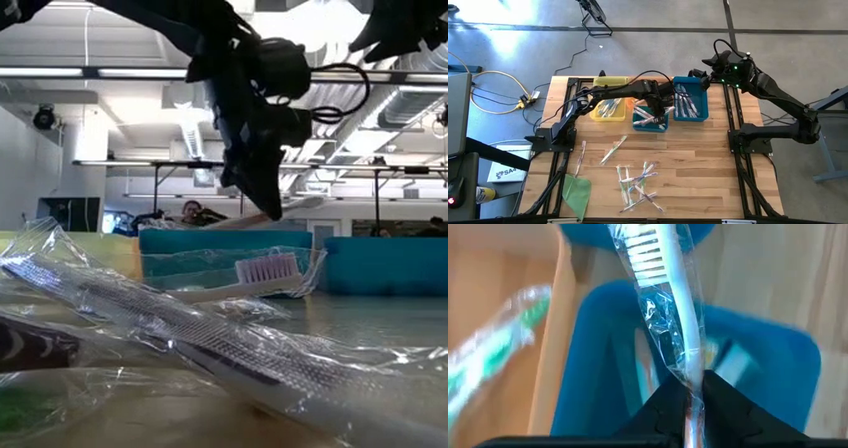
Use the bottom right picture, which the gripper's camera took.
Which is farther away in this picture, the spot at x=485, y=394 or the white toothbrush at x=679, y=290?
The spot at x=485, y=394.
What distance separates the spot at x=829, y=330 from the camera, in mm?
Approximately 199 mm.
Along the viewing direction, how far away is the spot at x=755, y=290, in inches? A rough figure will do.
Approximately 8 in.
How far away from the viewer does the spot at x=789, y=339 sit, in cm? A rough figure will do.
Approximately 13 cm.
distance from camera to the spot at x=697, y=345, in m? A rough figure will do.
Approximately 0.10 m.
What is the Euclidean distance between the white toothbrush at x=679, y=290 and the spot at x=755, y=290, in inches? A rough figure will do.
Approximately 5 in.
